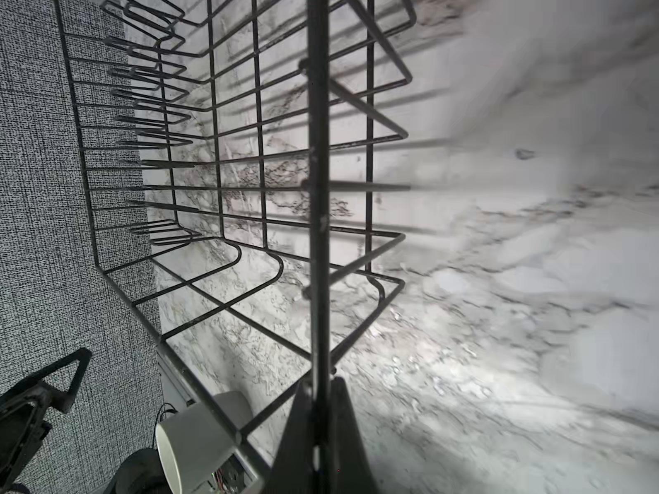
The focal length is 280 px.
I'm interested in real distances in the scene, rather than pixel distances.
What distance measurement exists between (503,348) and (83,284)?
29.56 inches

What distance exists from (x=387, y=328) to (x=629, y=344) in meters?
0.12

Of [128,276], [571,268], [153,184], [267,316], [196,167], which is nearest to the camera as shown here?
[571,268]

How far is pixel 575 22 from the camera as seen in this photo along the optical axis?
0.387 ft

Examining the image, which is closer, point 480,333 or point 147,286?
point 480,333

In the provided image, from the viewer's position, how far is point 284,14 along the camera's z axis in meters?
0.22

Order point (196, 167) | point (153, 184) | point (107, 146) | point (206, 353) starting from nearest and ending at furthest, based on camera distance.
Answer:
point (196, 167) < point (206, 353) < point (153, 184) < point (107, 146)

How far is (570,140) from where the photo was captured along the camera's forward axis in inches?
4.97

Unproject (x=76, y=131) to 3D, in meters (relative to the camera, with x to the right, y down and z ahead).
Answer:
(-0.507, -0.216, 0.526)

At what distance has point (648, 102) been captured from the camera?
11.0cm

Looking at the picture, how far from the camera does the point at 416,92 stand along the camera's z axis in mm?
166

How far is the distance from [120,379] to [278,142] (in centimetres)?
72.3

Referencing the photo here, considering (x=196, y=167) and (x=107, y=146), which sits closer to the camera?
(x=196, y=167)

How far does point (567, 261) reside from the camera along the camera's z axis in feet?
0.44

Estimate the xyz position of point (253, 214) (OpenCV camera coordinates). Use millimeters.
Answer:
(-86, -34, 306)

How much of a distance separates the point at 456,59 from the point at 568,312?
0.435 ft

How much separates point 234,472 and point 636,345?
52.4cm

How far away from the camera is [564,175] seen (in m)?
0.13

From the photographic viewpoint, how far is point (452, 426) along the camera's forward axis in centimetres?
19.0

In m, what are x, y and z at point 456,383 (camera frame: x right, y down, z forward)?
(0.080, 0.081, 0.183)

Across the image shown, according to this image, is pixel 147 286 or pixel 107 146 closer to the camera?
pixel 107 146

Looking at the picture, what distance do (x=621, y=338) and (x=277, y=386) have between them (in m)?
0.30

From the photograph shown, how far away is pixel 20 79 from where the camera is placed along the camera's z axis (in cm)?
46.1
